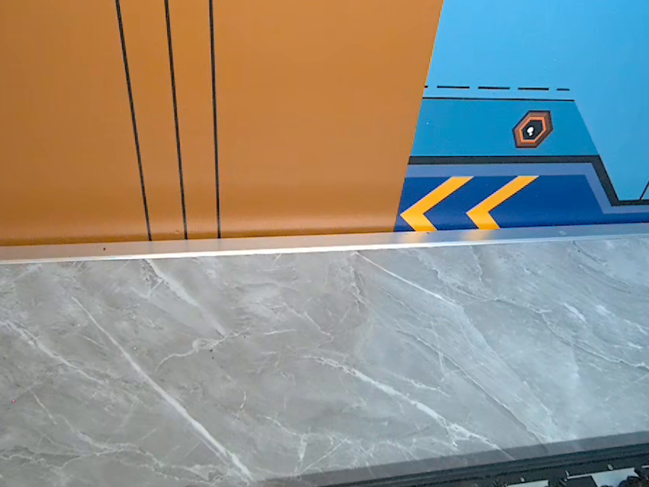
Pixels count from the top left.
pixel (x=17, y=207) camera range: 20.2 inches
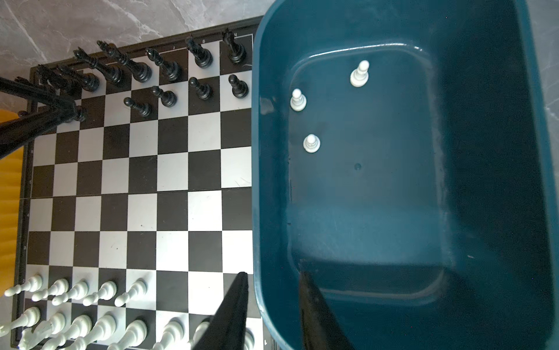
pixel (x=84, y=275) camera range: 8.3 inches
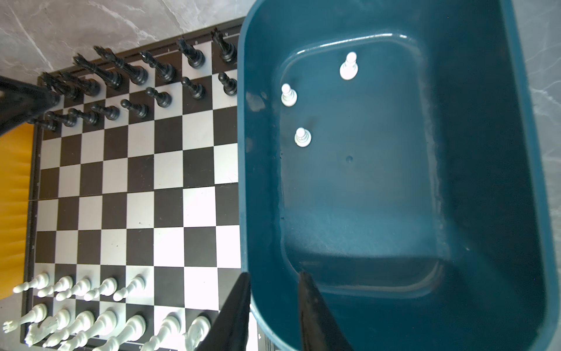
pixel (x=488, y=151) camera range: 4.8 inches
